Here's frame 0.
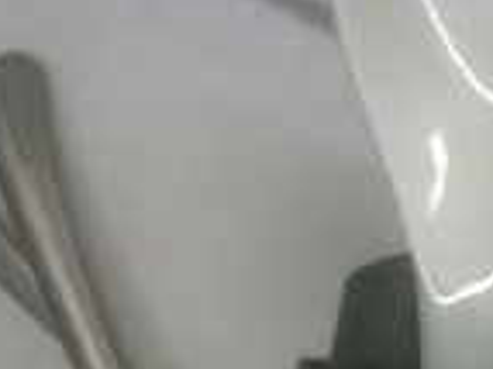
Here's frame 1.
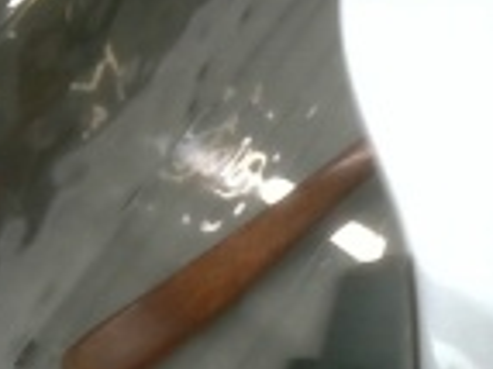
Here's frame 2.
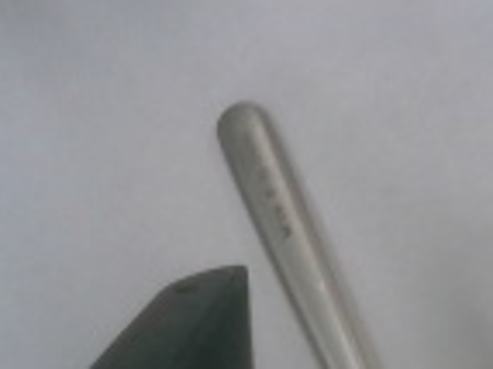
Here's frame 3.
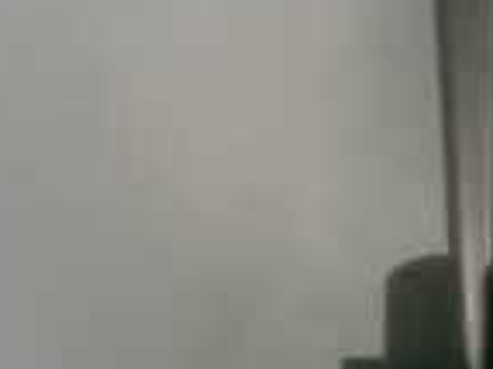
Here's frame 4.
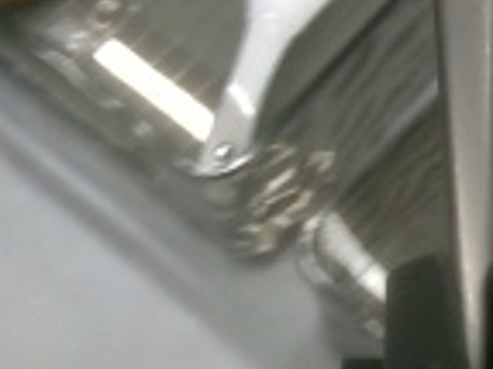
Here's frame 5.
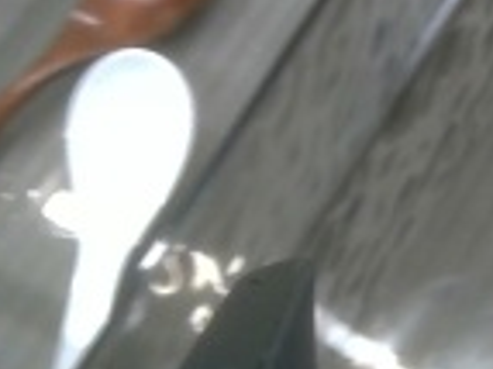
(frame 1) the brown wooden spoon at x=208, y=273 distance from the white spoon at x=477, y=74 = 5 inches.
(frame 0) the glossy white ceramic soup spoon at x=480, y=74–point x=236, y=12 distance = 6 inches.
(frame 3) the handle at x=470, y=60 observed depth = 4 inches.
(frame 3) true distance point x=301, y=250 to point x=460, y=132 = 3 inches.
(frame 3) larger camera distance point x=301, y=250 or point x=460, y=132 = Point x=301, y=250.
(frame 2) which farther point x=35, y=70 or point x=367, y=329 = Point x=35, y=70.
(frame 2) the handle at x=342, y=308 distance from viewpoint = 7 inches.
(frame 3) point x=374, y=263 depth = 6 inches.
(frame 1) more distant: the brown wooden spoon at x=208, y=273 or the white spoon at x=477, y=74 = The brown wooden spoon.
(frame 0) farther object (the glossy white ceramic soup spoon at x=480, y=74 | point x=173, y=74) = Point x=173, y=74.
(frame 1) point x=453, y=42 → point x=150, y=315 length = 5 inches.
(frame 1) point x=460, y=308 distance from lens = 3 inches.
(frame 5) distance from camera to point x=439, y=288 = 9 inches.
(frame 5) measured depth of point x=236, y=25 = 12 inches.
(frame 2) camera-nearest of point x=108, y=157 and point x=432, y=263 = Point x=432, y=263.
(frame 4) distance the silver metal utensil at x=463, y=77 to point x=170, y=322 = 7 inches.
